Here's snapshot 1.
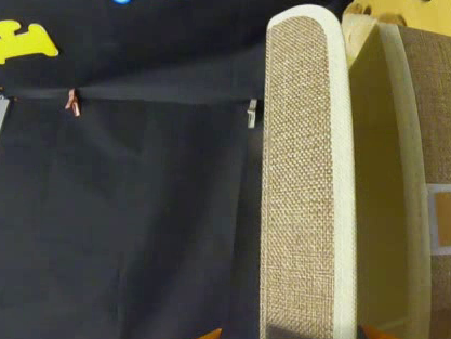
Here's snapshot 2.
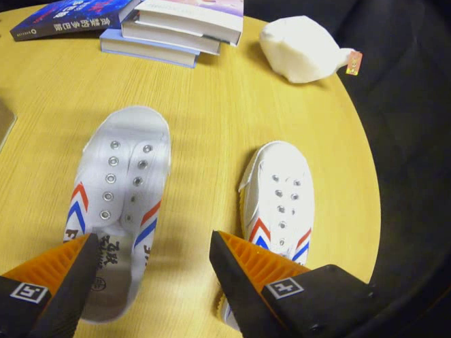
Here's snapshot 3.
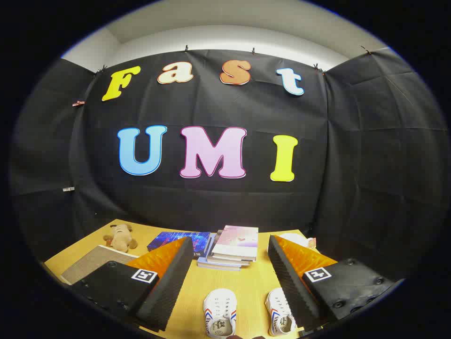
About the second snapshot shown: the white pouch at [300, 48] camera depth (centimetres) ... 31.1
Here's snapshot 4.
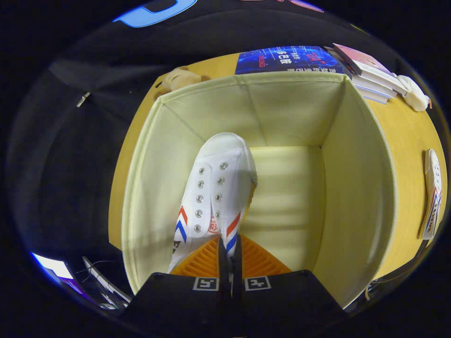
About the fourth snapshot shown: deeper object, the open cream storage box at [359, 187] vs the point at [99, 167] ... point at [99, 167]
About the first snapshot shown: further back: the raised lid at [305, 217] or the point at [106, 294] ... point at [106, 294]
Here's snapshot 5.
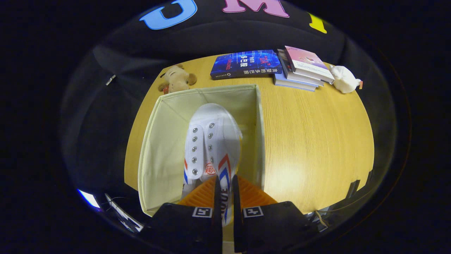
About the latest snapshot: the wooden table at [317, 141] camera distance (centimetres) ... 26.2
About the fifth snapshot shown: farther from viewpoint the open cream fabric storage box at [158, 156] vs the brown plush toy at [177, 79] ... brown plush toy
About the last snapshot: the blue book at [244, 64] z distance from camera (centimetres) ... 35.2
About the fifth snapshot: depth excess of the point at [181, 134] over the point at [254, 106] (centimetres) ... 6.1
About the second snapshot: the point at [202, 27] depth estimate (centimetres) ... 26.0
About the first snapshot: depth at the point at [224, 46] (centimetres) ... 108.8
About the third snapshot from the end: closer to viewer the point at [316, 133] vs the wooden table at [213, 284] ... wooden table at [213, 284]
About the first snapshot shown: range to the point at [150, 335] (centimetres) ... 108.7
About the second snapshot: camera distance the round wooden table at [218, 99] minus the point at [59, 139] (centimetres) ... 10.7
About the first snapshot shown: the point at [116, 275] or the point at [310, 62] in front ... point at [310, 62]
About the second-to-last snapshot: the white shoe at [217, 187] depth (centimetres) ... 14.6
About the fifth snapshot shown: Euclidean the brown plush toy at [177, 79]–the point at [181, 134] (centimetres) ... 29.2
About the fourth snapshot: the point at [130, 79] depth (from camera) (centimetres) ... 59.4
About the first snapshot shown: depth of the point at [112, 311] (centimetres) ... 112.3
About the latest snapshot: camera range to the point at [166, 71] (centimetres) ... 58.2
